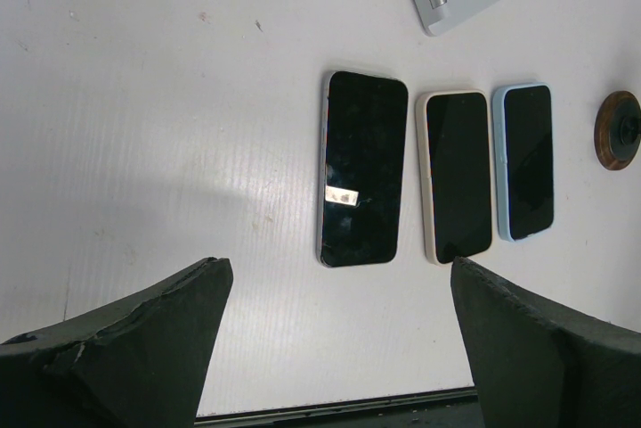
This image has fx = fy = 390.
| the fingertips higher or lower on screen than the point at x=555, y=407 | higher |
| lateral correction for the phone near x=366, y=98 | 0.019 meters right |
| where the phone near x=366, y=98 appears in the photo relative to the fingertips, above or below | above |
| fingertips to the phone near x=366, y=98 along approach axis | 0.171 meters |
